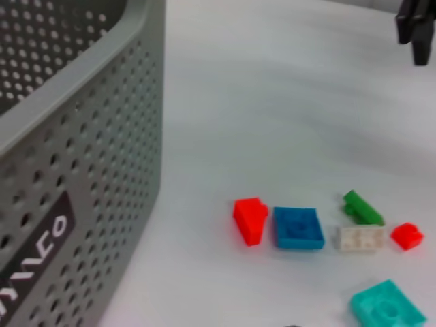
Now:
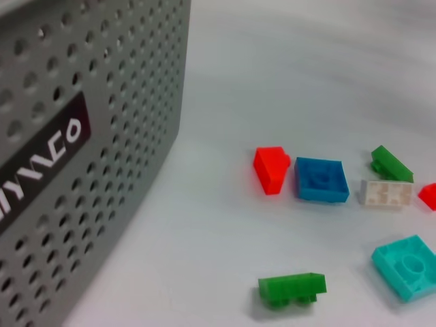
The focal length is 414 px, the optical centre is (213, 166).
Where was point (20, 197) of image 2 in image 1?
[14, 298]
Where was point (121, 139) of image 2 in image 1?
[105, 217]
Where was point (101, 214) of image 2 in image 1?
[89, 290]
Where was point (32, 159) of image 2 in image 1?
[23, 263]
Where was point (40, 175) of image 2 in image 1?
[31, 274]
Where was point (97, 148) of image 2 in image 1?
[82, 233]
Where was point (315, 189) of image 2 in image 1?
[293, 239]
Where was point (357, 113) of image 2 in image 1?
[329, 155]
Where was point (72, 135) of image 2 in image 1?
[58, 230]
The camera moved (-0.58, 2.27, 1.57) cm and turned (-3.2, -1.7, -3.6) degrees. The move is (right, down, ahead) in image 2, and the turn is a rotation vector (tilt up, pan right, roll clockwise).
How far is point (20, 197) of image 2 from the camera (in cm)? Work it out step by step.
Same point in image 1: (14, 298)
Lens distortion: small
Corrected for the turn = (14, 298) rotated by (3.2, 1.7, 3.6) degrees = (25, 259)
Shift in y = 259 - 197 = 62 px
Pixels from centre = 259 - 166 = 93 px
Depth = (focal length × move down - pixels from centre × move ahead) / shift = (414 × 2.27 - 93 × 1.57) / 62 = (939.78 - 146.01) / 62 = 793.77 / 62 = 12.8 cm
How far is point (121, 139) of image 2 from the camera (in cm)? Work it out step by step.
Same point in image 1: (105, 217)
Lens distortion: small
Corrected for the turn = (105, 217) rotated by (3.2, 1.7, 3.6) degrees = (116, 187)
Shift in y = 187 - 139 = 48 px
Pixels from centre = 187 - 166 = 21 px
Depth = (focal length × move down - pixels from centre × move ahead) / shift = (414 × 2.27 - 21 × 1.57) / 48 = (939.78 - 32.97) / 48 = 906.81 / 48 = 18.9 cm
